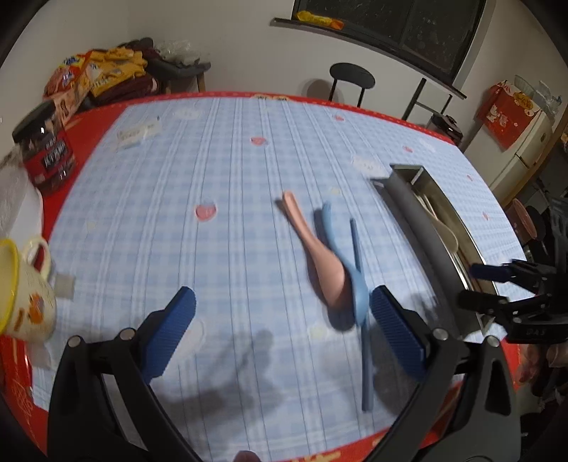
(1) For pixel (266, 282) and pixel (238, 360), whose distance to the camera is larger? Reply in plain English.
Solution: Comparing pixel (238, 360) and pixel (266, 282), the more distant object is pixel (266, 282).
(2) camera to pixel (227, 64) distance pls
Reply in plain English.
Solution: The camera is separated from pixel (227, 64) by 88.7 centimetres.
(3) Judging from the image, how far is pixel (129, 177) from pixel (315, 71)? Reply in plain English.
Solution: The Euclidean distance from pixel (129, 177) to pixel (315, 71) measures 118.5 centimetres.
